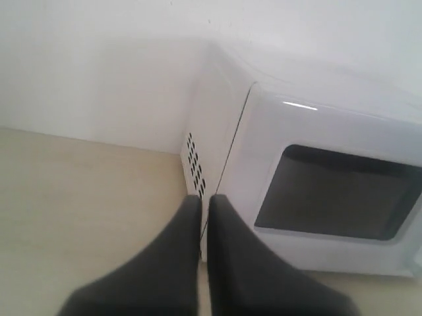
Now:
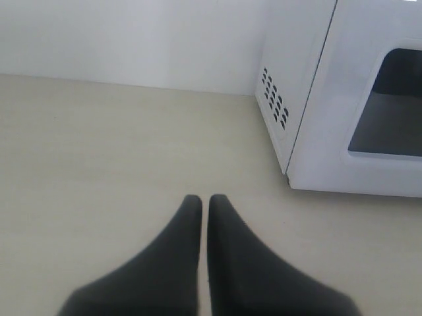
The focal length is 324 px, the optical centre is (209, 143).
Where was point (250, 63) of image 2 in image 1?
[177, 125]
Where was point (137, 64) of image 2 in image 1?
[61, 116]
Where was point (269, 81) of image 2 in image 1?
[192, 147]
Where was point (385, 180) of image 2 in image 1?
[286, 251]
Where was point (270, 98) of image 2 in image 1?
[192, 163]
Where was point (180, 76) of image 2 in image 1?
[106, 131]
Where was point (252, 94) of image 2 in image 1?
[177, 153]
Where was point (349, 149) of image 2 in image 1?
[255, 225]
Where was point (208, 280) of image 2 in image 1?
on the gripper
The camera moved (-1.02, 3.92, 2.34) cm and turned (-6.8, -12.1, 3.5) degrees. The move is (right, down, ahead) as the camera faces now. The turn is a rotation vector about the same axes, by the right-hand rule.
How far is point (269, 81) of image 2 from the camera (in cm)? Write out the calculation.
Same point in image 1: (192, 147)
Lens distortion: small
Without the rotation = (192, 147) rotated by (6.8, 12.1, -3.5) degrees = (260, 107)
Disparity in y = 107 − 81 = 26 px
Pixels from centre = 107 − 143 = -36 px
Depth = (focal length × move down − pixels from centre × move ahead) ÷ disparity = (324 × 3.92 − (-36) × 2.34) ÷ 26 = (1270.08 − (-84.24)) ÷ 26 = 1354.32 ÷ 26 = 52.1 cm
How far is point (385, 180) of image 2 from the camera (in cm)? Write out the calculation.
Same point in image 1: (286, 251)
Lens distortion: small
Without the rotation = (286, 251) rotated by (6.8, 12.1, -3.5) degrees = (365, 209)
Disparity in y = 209 − 180 = 29 px
Pixels from centre = 209 − 143 = 66 px
Depth = (focal length × move down − pixels from centre × move ahead) ÷ disparity = (324 × 3.92 − 66 × 2.34) ÷ 29 = (1270.08 − 154.44) ÷ 29 = 1115.64 ÷ 29 = 38.5 cm
